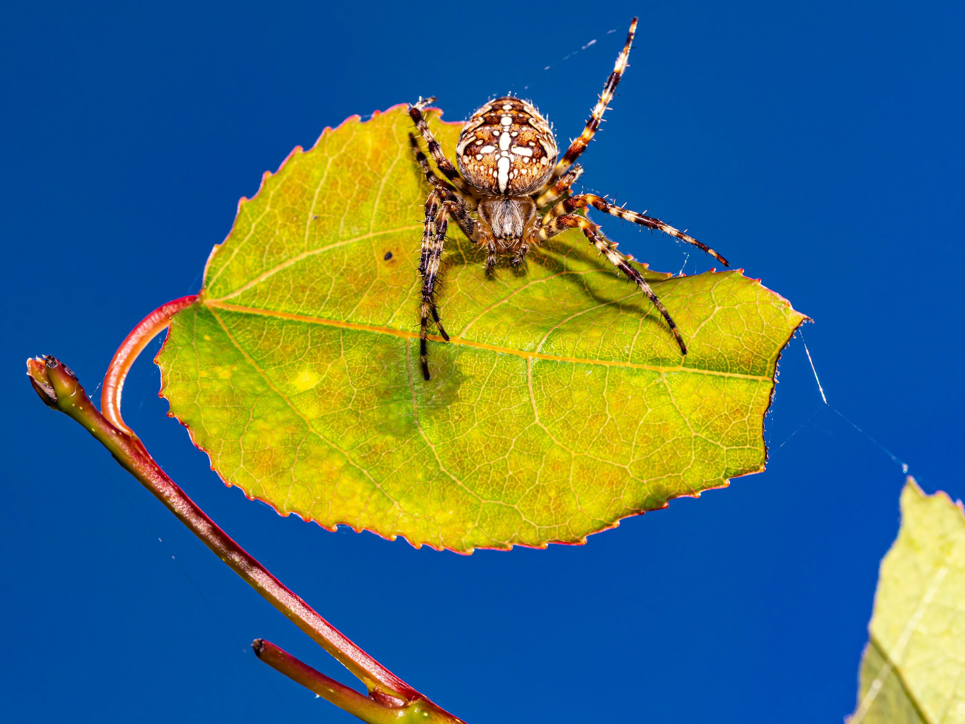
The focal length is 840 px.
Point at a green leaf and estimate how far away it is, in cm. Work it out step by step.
Position in the image: (493, 395)
Endpoints: (178, 316), (758, 420)
Size in the image = sqrt((758 - 178)^2 + (420 - 316)^2) = 589 px
Physical size: about 4.5 cm
Distance from the camera = focal length * physical size / size in the image = 840 * 4.5 / 589 = 6.4 cm
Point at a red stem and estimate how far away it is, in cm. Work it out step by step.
Position in the image: (131, 357)
Endpoints: (103, 415), (183, 295)
Size in the image = sqrt((183 - 103)^2 + (415 - 295)^2) = 144 px
Physical size: about 1.1 cm
Distance from the camera = focal length * physical size / size in the image = 840 * 1.1 / 144 = 6.4 cm
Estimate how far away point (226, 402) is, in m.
0.065
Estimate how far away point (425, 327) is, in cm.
6.6
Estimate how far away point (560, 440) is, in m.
0.061
